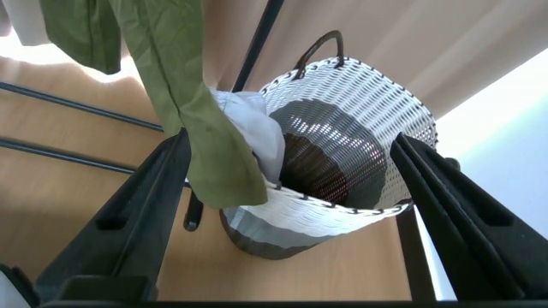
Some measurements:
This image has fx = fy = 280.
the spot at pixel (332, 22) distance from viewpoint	780 mm
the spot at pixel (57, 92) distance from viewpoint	733 mm
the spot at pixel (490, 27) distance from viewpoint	737 mm
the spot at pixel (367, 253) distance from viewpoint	917 mm
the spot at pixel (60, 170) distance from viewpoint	661 mm
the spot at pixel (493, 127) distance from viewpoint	822 mm
